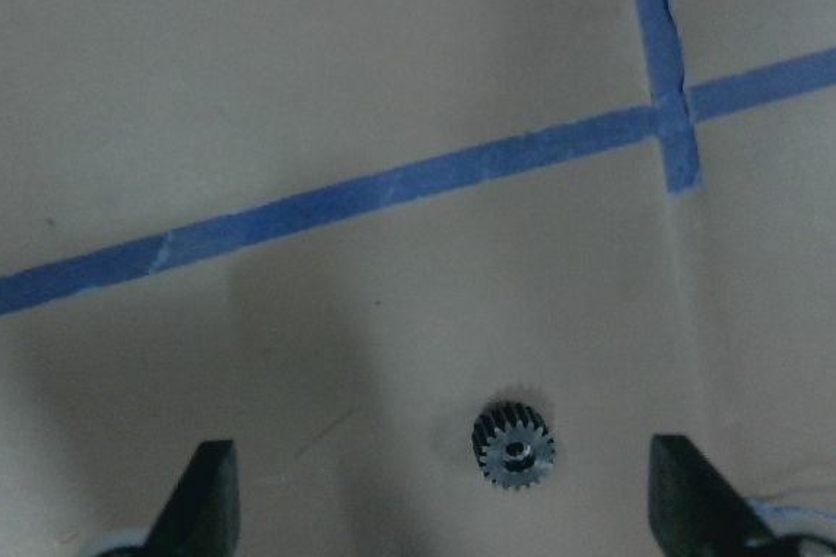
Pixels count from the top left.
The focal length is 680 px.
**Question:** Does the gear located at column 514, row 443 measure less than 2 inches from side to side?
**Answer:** Yes

